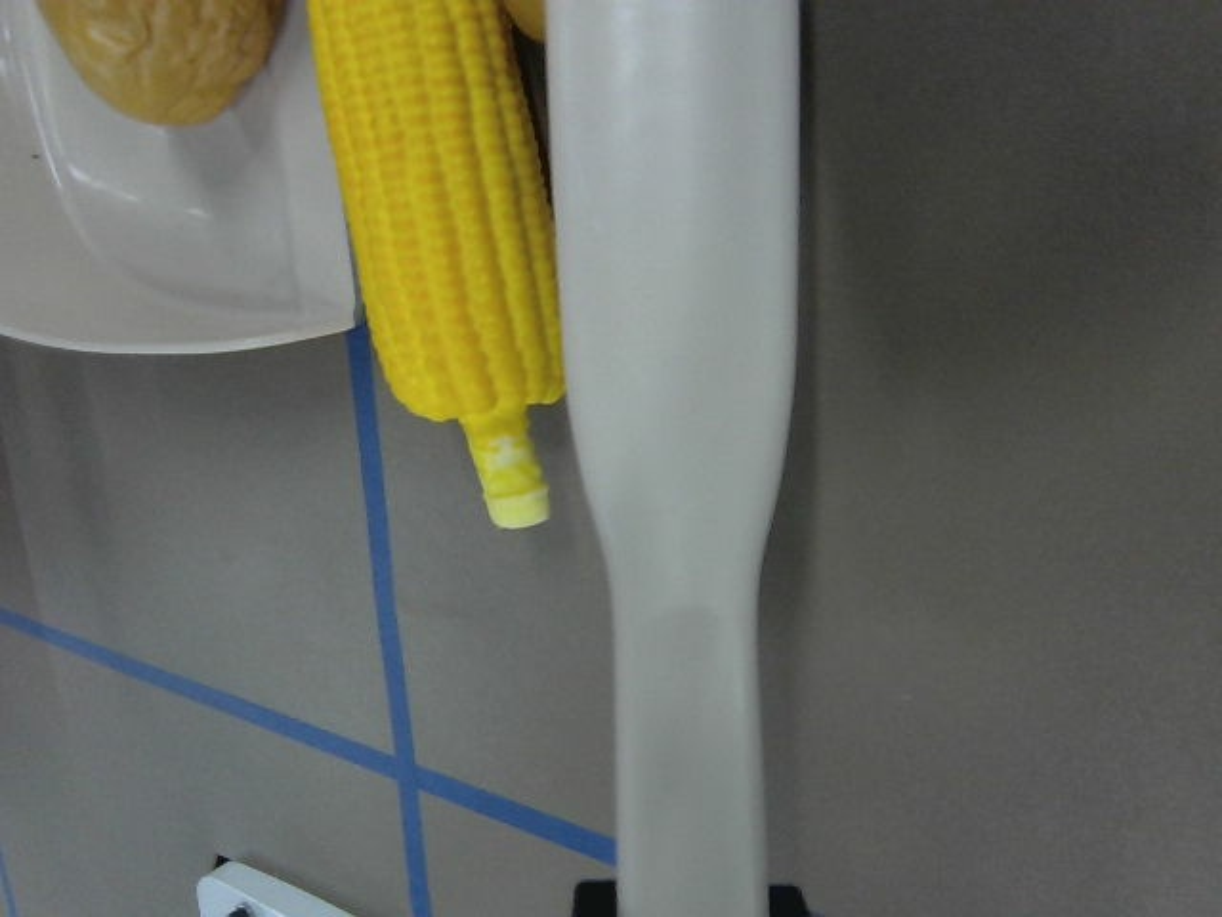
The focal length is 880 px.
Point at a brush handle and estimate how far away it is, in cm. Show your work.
Position in the image: (680, 440)
Edges: (579, 458), (783, 458)
Span in the image = 783 - 579 = 204 px
Real span ≈ 2.8 cm
Depth = focal length · real span / span in the image = 880 · 2.8 / 204 = 12.1 cm
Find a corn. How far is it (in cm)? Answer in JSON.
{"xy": [449, 213], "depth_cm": 19.8}
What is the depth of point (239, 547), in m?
0.348
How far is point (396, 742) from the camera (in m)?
0.322
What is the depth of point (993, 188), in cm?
17.7
